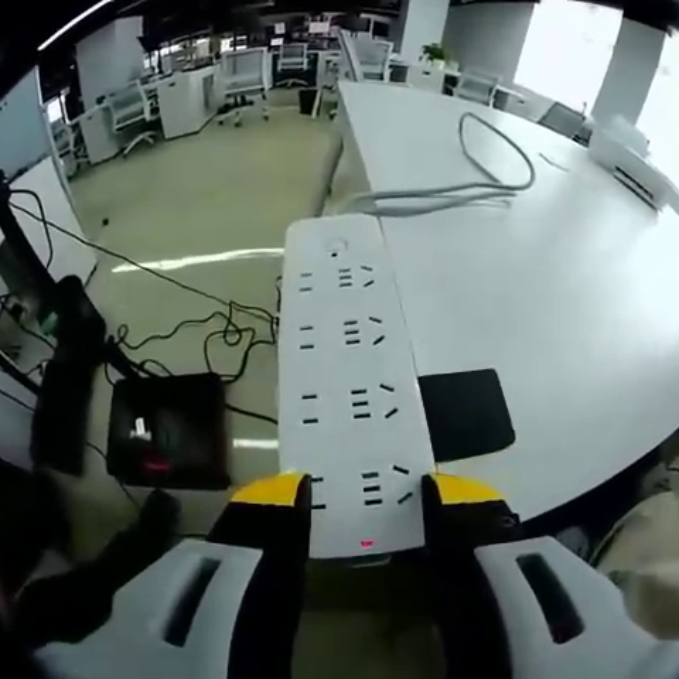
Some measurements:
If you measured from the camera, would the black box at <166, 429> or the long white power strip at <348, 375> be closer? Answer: the long white power strip
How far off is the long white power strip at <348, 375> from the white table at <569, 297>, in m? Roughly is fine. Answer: 0.22 meters
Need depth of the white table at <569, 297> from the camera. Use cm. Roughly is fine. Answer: 23 centimeters
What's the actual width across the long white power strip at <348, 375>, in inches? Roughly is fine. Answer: 3 inches
